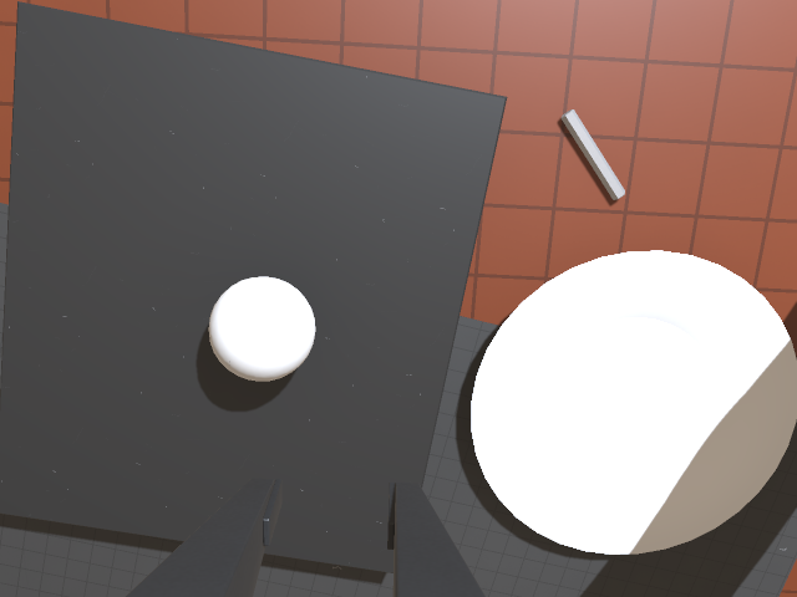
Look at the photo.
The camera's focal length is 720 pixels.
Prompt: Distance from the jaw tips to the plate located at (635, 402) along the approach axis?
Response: 18.1 centimeters.

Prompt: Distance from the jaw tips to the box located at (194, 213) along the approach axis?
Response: 15.5 centimeters.

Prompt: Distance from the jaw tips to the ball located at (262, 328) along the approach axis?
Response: 11.7 centimeters.

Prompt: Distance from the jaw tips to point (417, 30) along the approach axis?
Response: 18.4 centimeters.

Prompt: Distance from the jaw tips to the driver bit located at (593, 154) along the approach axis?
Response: 17.9 centimeters.

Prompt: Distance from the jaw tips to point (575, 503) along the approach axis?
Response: 17.4 centimeters.

